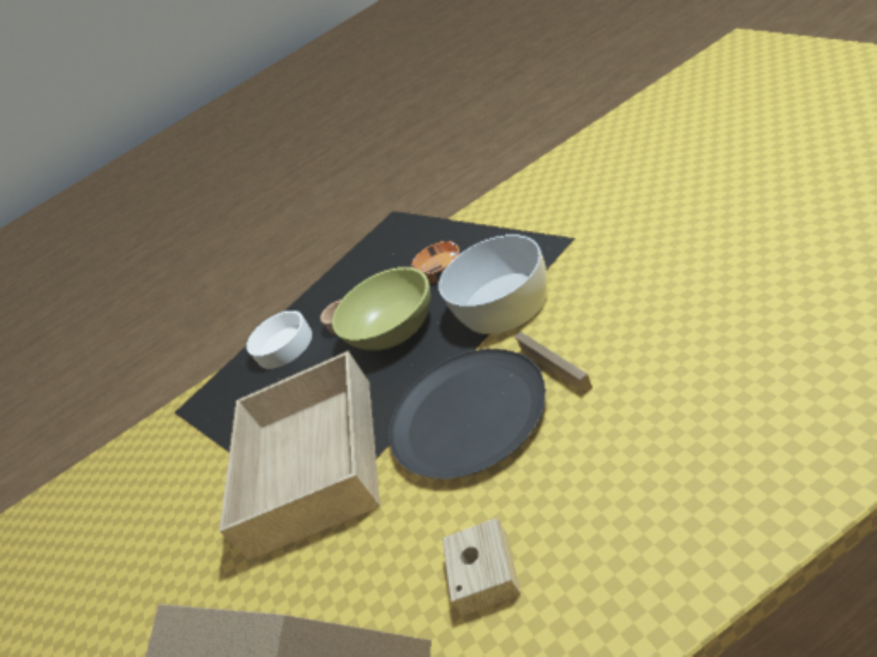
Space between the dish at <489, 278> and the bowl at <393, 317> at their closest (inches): 0.7
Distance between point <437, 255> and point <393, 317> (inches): 4.8
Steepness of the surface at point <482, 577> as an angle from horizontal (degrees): 0
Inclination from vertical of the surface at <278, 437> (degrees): 90
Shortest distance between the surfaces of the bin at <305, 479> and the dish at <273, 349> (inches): 4.2
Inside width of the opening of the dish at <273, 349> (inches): 3.1
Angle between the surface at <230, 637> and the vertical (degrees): 69
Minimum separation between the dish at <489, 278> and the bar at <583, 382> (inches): 1.1
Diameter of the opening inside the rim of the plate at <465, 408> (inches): 6.6
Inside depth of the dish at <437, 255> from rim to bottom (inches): 0.6
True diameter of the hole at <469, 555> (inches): 0.7
